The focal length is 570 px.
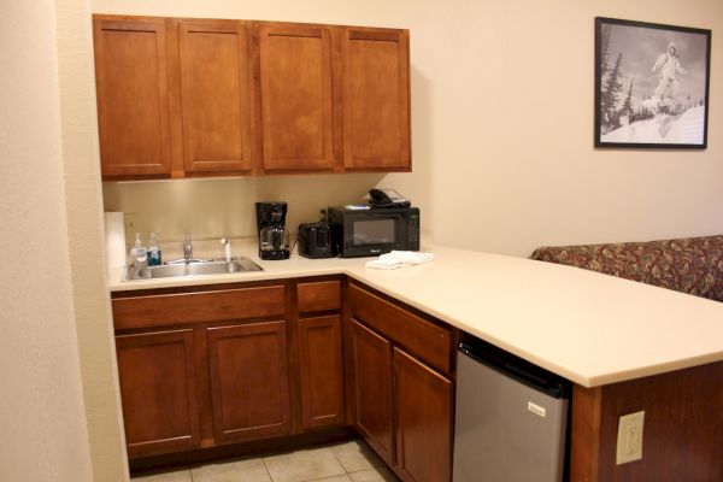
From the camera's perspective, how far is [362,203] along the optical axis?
3355 millimetres

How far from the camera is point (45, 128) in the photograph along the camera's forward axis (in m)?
1.07

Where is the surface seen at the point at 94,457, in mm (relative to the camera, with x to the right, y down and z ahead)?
(-683, 553, 1452)

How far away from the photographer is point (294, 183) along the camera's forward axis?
322 cm

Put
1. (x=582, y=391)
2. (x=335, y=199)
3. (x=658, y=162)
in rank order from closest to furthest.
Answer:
(x=582, y=391)
(x=335, y=199)
(x=658, y=162)

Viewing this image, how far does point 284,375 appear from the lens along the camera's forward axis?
270 cm

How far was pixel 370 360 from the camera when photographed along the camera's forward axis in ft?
8.16

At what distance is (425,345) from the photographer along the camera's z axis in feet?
6.45

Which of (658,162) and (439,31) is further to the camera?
(658,162)

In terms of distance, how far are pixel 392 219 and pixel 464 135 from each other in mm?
890

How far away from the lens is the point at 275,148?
2.83 meters

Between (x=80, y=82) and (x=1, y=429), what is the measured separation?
1005mm

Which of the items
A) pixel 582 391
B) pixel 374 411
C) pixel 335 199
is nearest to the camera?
pixel 582 391

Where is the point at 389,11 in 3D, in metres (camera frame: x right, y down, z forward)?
(0.16, -1.33, 3.29)

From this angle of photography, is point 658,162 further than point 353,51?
Yes

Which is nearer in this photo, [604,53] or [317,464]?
[317,464]

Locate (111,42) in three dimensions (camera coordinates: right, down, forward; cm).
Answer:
(-113, -89, 256)

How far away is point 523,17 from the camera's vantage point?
359 cm

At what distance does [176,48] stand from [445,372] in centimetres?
191

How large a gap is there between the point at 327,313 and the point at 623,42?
110 inches

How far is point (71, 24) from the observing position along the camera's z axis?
53.6 inches

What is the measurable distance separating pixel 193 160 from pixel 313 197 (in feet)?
2.55

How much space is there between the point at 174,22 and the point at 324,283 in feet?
4.58
